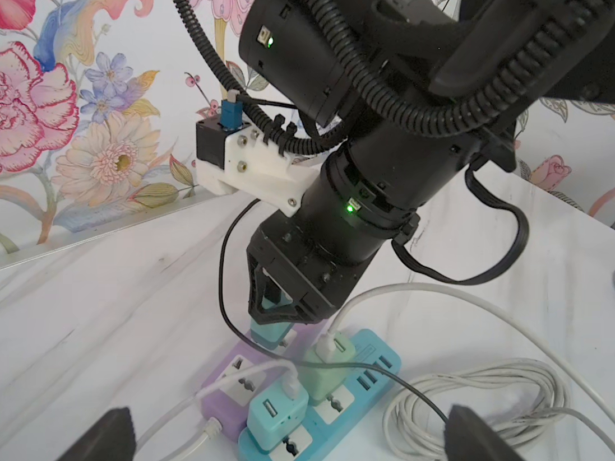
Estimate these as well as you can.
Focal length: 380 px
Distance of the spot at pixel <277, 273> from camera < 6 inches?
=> no
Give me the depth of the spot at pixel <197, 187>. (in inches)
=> 22.9 inches
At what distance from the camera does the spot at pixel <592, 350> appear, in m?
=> 0.425 metres
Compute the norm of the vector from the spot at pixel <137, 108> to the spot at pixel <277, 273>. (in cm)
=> 35.1 centimetres
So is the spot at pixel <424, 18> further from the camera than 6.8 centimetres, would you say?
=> yes
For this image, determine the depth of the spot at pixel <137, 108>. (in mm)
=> 461 millimetres
